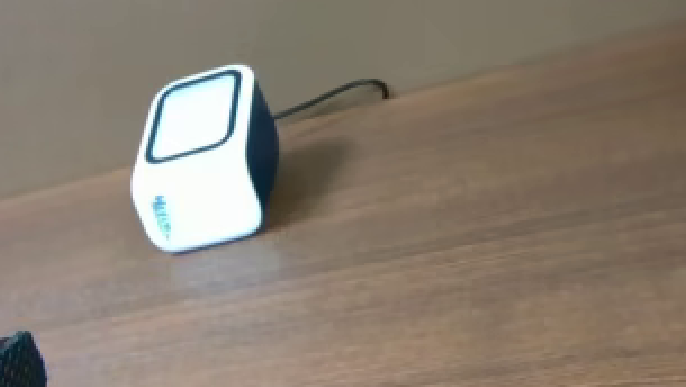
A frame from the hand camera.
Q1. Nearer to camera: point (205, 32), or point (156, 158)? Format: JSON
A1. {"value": "point (156, 158)"}

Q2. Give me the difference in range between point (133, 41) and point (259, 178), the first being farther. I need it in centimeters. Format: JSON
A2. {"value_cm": 12.4}

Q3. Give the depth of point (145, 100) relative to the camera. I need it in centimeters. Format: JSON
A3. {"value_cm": 68.3}

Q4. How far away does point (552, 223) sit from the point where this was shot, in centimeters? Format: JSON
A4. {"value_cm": 41.7}

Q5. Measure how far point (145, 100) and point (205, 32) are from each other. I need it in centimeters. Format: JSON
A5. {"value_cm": 9.6}

